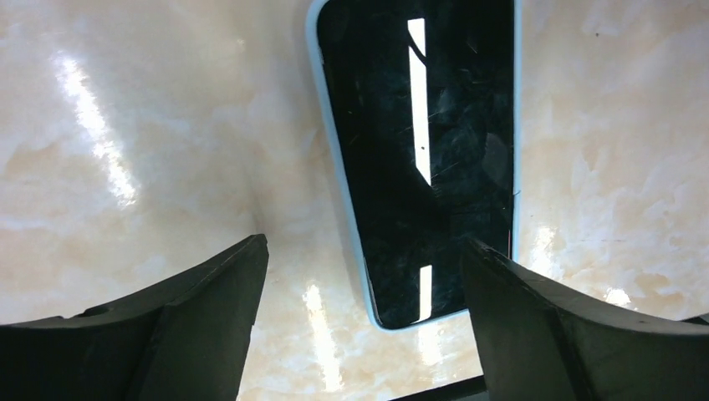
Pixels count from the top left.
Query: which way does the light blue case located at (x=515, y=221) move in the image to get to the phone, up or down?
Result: up
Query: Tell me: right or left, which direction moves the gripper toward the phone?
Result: right
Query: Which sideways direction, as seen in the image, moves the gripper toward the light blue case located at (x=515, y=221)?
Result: right
